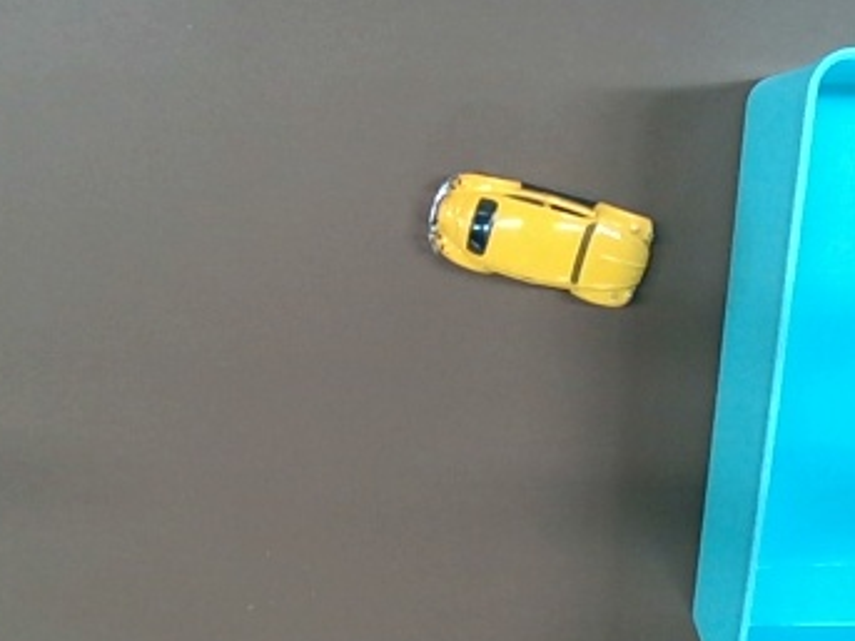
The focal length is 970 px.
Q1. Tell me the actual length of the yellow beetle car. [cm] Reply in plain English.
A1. Physically, the yellow beetle car is about 10.8 centimeters in length.

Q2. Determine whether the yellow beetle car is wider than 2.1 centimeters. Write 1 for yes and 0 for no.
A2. 1

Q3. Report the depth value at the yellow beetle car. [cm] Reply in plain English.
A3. Along the camera's viewing axis, the yellow beetle car is 45.3 centimeters out.

